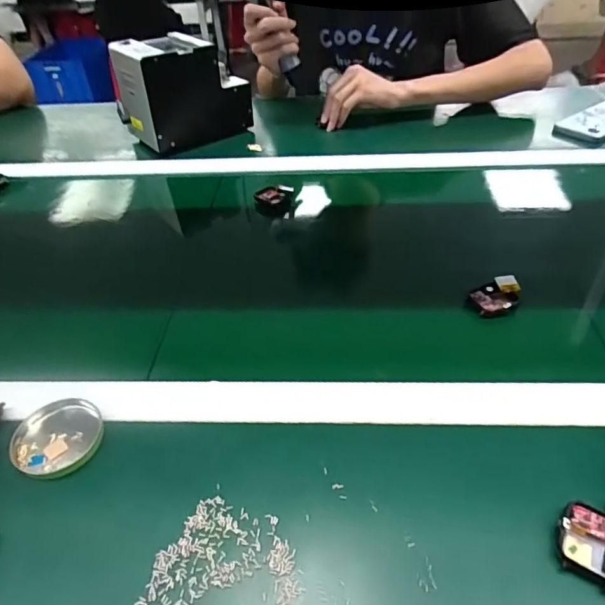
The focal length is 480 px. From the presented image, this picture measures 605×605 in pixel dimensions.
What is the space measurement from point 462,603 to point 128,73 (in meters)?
0.77

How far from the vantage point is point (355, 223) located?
111.8cm

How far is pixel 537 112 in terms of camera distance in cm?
87.8

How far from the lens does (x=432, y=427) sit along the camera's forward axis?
37.9 cm

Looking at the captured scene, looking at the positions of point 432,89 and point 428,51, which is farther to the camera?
point 428,51

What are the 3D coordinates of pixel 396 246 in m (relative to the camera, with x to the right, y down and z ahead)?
(0.227, -0.135, 1.165)

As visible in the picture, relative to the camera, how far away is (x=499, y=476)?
34.5 cm

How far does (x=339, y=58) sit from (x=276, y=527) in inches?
35.74

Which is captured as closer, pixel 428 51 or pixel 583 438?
pixel 583 438

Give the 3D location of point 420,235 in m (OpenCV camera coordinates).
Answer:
(0.285, -0.162, 1.170)

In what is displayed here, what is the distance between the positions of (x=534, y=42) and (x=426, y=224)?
1.424 feet

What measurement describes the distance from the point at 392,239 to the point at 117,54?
691 mm

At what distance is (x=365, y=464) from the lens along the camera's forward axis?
0.35 metres

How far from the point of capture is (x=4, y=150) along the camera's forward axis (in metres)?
1.04

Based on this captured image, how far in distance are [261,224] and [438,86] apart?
0.41 meters

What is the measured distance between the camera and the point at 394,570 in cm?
30.2

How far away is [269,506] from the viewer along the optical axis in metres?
0.33

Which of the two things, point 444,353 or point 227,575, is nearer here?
point 227,575

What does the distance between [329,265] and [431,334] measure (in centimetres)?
65.7

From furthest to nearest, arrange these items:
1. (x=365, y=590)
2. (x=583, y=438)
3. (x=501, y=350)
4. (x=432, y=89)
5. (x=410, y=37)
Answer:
1. (x=410, y=37)
2. (x=432, y=89)
3. (x=501, y=350)
4. (x=583, y=438)
5. (x=365, y=590)

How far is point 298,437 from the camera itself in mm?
373

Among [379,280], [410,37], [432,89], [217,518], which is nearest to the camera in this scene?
[217,518]

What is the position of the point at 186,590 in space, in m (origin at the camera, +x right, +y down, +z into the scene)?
(-0.071, 0.177, 0.298)
